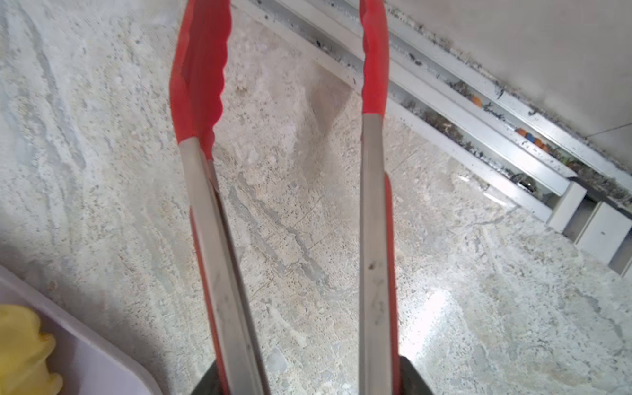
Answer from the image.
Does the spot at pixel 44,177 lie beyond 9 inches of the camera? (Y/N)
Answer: N
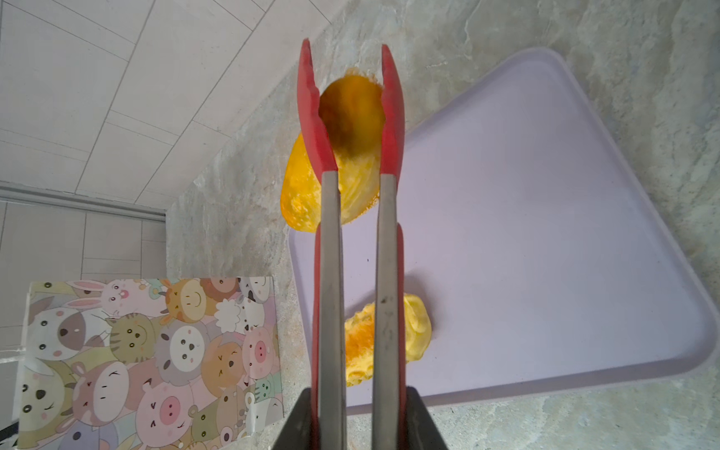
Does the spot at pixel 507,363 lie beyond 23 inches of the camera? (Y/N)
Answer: N
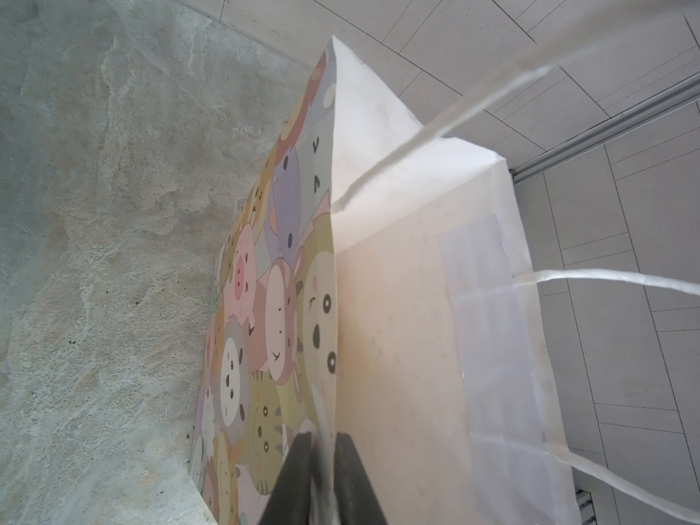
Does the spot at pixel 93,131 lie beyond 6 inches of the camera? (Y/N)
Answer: Y
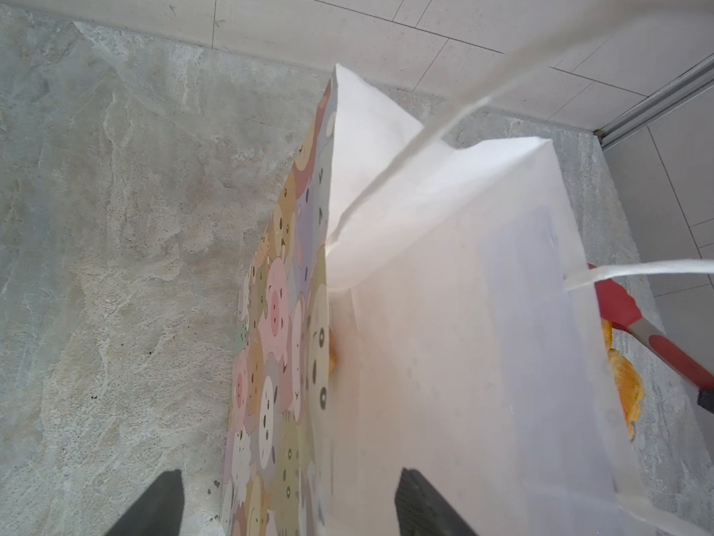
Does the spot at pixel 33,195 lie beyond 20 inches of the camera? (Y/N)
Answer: N
